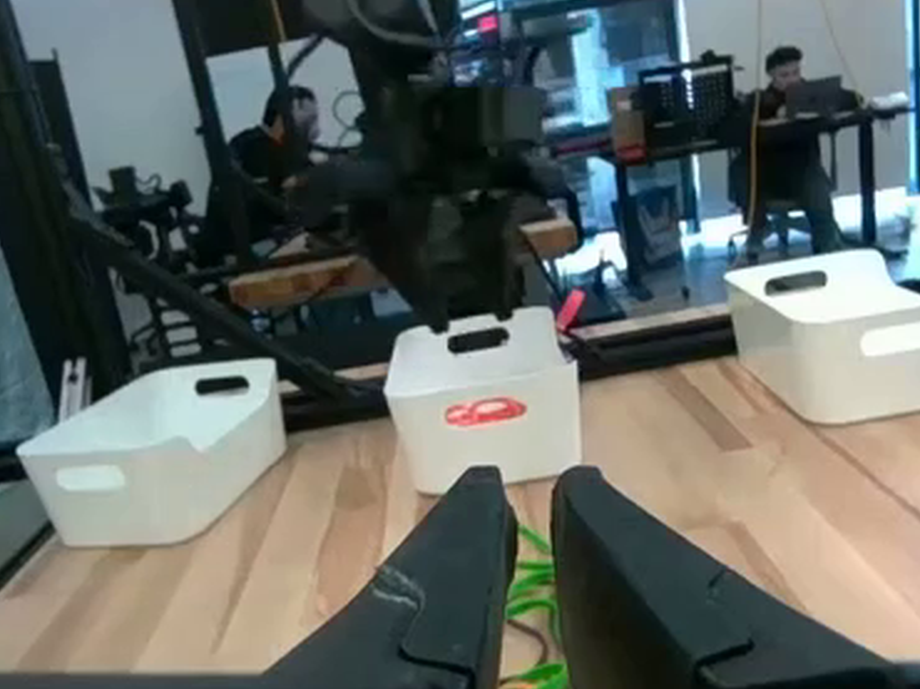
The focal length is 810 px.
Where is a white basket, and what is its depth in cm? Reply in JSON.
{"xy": [150, 461], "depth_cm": 56.7}
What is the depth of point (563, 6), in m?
3.790
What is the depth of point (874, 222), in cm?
371.2
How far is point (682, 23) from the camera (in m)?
3.806
